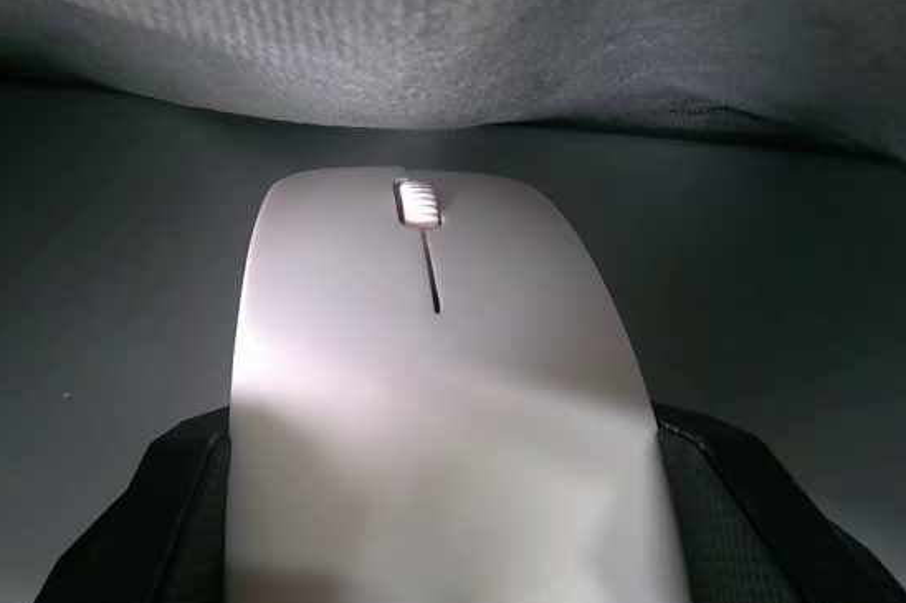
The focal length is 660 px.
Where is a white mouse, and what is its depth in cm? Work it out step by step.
Pixel: (432, 397)
Edge pixels: (230, 463), (660, 463)
Apparent size = 660 - 230 = 430 px
True size: about 5.2 cm
Depth = focal length * true size / apparent size = 660 * 5.2 / 430 = 8.0 cm
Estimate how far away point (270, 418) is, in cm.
7.9
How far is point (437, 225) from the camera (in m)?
0.101
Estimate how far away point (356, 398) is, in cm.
7.9
